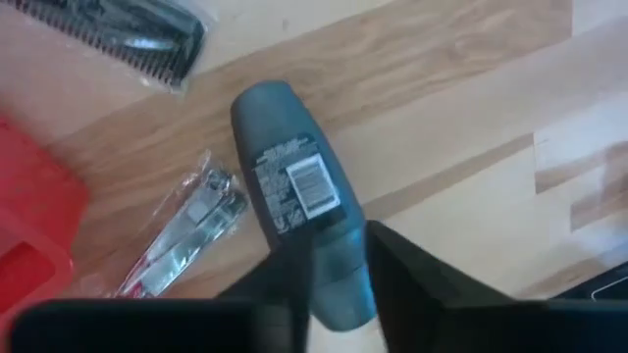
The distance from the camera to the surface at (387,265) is 82 millimetres.
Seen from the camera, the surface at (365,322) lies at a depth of 128 millimetres.
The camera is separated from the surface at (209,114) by 138 millimetres.
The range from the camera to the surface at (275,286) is 61 millimetres.
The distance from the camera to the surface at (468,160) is 177 millimetres.
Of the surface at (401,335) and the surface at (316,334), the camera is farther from the surface at (316,334).
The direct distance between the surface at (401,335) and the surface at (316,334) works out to 137 millimetres.
